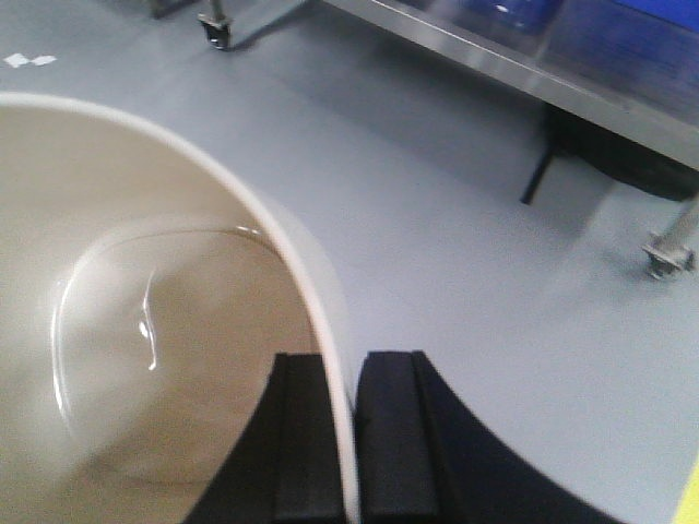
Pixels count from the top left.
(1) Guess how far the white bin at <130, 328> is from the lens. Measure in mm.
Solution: 206
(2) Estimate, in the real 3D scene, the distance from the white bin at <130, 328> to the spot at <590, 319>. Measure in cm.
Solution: 122.4
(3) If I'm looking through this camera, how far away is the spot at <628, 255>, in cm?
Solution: 133.3
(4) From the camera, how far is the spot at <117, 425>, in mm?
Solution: 202
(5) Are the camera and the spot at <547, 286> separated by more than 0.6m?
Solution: yes
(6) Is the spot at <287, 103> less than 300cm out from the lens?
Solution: yes
